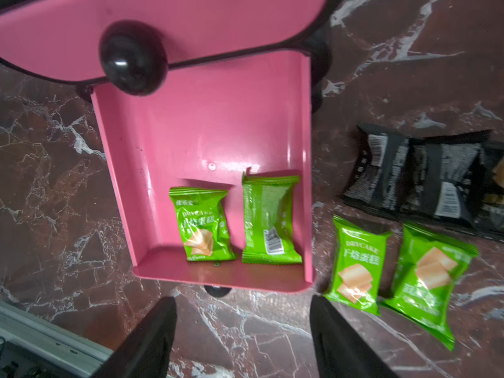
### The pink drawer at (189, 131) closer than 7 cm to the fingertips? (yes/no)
no

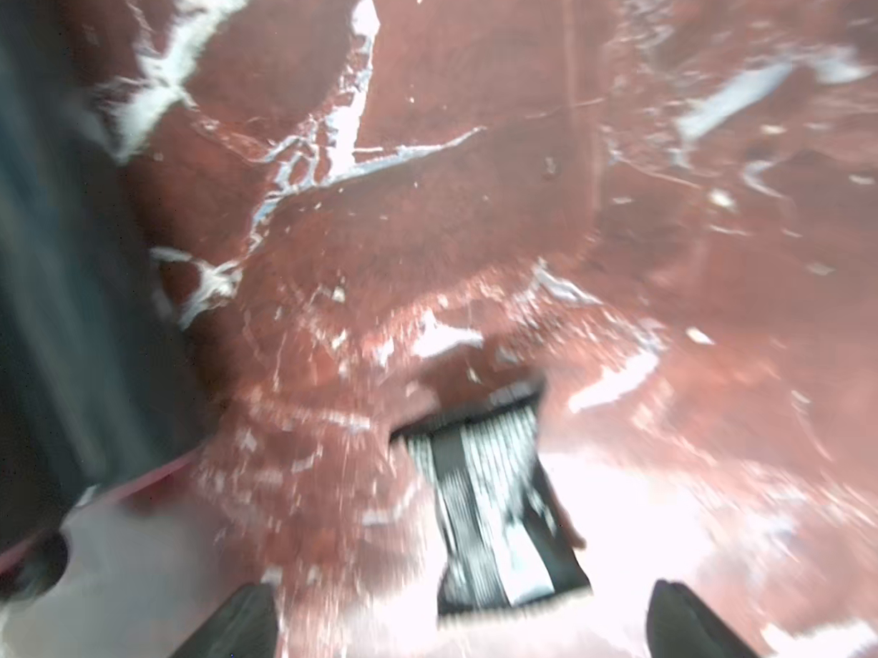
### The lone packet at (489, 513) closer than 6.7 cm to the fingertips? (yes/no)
yes

